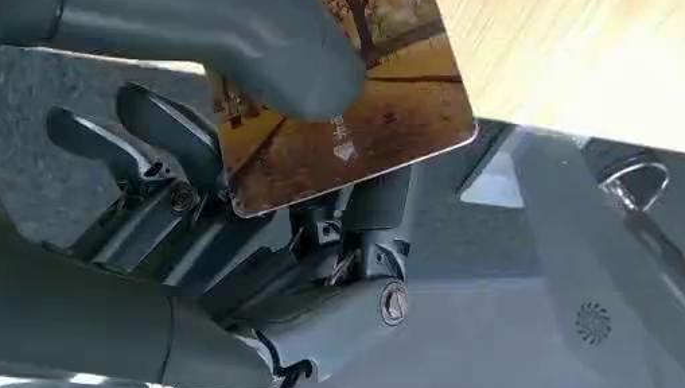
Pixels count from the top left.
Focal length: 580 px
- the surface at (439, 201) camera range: 167.8 centimeters
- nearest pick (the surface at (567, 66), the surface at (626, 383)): the surface at (567, 66)
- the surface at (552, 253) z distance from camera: 138.3 centimeters
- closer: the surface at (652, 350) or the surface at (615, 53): the surface at (615, 53)
